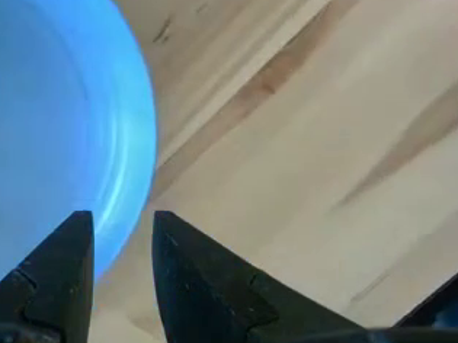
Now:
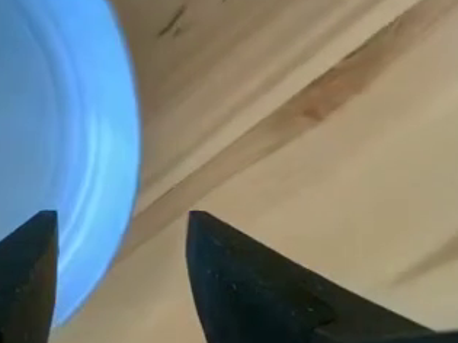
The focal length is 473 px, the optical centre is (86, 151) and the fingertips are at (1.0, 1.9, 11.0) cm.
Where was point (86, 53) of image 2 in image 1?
[107, 62]
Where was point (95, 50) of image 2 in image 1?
[114, 59]
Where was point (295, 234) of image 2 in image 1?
[257, 184]
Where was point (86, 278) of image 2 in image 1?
[117, 237]
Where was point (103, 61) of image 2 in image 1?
[123, 68]
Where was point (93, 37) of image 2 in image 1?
[112, 48]
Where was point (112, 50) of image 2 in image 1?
[131, 59]
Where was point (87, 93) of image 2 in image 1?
[110, 95]
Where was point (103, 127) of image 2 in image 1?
[123, 120]
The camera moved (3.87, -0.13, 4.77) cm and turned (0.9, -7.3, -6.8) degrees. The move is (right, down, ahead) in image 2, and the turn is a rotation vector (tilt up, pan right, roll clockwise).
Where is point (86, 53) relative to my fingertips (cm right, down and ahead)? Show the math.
In image 1: (107, 62)
Lens distortion: small
With the camera's turn undone = (107, 62) rotated by (-0.9, 7.3, 6.8) degrees = (178, 75)
Parallax in x = 178 − 86 = 92 px
Pixels from centre = 178 − 86 = 92 px
Depth = (focal length × move right − pixels from centre × move ahead) ÷ parallax = (473 × 3.87 − 92 × 4.77) ÷ 92 = (1830.51 − 438.84) ÷ 92 = 1391.67 ÷ 92 = 15.1 cm
Right of the camera = (x − centre x) × depth ÷ focal length = (86 − 86) × 15.1 ÷ 473 = 0.0 cm
Down from the camera = (y − centre y) × depth ÷ focal length = (53 − 151) × 15.1 ÷ 473 = -3.1 cm
Offset = (right, down, depth) − fingertips = (0.0, -3.1, 15.1) − (1.0, 1.9, 11.0) = (-1.0, -5.0, 4.1) cm
Between the fingers? no
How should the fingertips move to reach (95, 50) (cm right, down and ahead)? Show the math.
In image 1: (114, 59)
Lens distortion: small
With the camera's turn undone = (114, 59) rotated by (-0.9, 7.3, 6.8) degrees = (185, 73)
Parallax in x = 185 − 95 = 90 px
Pixels from centre = 185 − 86 = 99 px
Depth = (focal length × move right − pixels from centre × move ahead) ÷ parallax = (473 × 3.87 − 99 × 4.77) ÷ 90 = (1830.51 − 472.23) ÷ 90 = 1358.28 ÷ 90 = 15.1 cm
Right of the camera = (x − centre x) × depth ÷ focal length = (95 − 86) × 15.1 ÷ 473 = 0.3 cm
Down from the camera = (y − centre y) × depth ÷ focal length = (50 − 151) × 15.1 ÷ 473 = -3.2 cm
Offset = (right, down, depth) − fingertips = (0.3, -3.2, 15.1) − (1.0, 1.9, 11.0) = (-0.7, -5.1, 4.1) cm
Between the fingers? no
